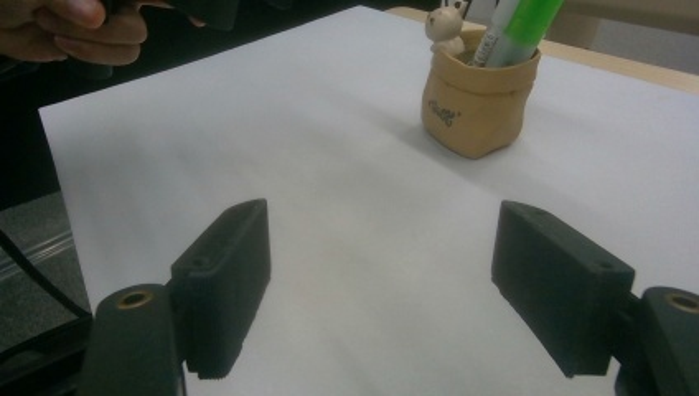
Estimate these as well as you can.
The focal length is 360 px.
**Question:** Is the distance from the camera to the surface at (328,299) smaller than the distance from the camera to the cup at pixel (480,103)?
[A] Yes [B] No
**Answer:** A

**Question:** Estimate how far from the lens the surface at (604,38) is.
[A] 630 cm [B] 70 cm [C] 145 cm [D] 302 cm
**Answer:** C

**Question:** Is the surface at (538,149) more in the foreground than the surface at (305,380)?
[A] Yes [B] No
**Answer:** B

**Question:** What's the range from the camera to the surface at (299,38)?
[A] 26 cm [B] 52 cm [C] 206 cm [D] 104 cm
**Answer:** B

